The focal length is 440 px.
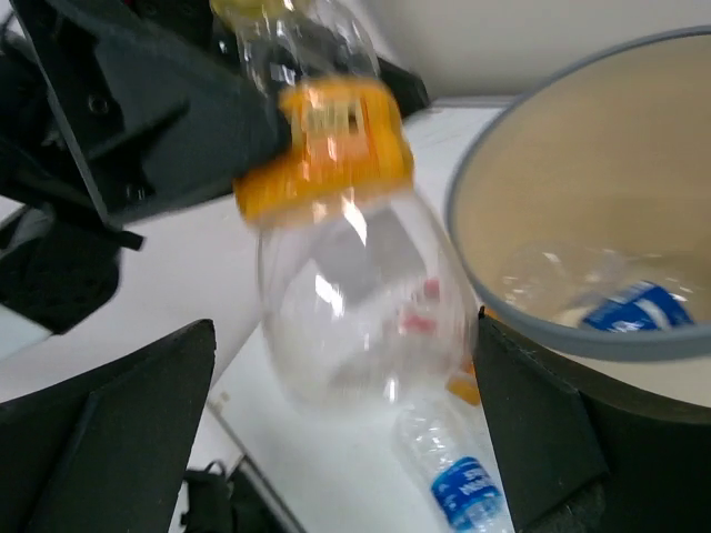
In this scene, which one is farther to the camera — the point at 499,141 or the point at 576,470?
the point at 499,141

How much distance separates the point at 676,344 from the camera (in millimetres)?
205

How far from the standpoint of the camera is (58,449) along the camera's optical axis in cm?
7.2

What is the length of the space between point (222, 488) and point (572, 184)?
19.44 inches

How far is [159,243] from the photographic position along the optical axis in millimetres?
683

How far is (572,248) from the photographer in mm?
430

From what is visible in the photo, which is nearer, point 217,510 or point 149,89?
point 149,89

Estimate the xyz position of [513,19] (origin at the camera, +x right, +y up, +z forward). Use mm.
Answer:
(238, 381, 662)

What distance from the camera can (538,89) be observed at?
0.348 metres

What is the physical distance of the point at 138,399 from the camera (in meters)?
0.098

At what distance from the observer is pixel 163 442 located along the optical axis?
110 millimetres

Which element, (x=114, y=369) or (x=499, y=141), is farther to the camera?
(x=499, y=141)

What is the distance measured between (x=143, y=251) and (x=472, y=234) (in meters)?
0.537

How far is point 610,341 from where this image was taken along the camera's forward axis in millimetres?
219

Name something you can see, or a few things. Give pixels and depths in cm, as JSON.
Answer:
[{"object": "blue-labelled bottle", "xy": [461, 483], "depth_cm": 40.4}, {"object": "bin", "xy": [556, 327], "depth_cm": 23.9}]

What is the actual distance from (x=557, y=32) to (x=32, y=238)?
70.1cm

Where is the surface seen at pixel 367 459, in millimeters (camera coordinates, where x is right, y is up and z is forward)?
(12, -232, 535)
